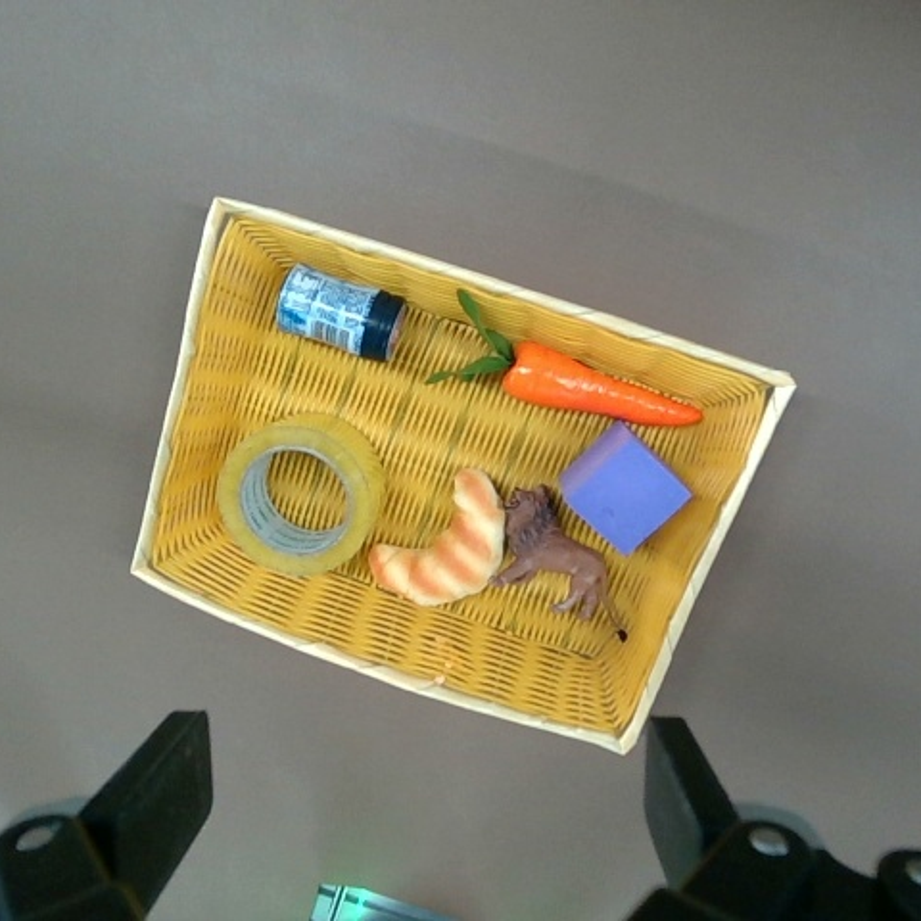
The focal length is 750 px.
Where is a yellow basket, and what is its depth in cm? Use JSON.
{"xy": [494, 653], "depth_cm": 57.2}
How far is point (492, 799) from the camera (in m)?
0.628
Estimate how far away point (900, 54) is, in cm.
48.6
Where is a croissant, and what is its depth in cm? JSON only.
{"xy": [438, 574], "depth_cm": 54.9}
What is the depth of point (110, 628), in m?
0.622
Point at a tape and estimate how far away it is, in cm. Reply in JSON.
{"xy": [290, 547], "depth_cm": 54.7}
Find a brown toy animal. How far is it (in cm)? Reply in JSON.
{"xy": [538, 538], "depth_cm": 54.3}
